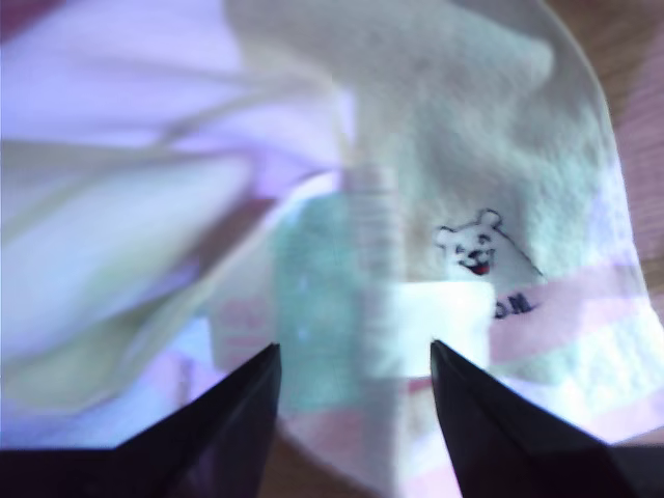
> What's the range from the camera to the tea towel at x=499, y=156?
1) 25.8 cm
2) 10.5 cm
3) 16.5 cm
3
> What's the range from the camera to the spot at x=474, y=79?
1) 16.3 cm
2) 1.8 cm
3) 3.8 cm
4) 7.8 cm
1
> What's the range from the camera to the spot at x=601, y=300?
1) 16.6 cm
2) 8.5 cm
1
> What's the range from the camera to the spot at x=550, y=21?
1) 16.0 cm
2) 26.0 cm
1
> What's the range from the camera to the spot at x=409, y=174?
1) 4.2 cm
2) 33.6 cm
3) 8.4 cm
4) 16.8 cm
4
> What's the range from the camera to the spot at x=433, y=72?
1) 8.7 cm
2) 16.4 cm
2
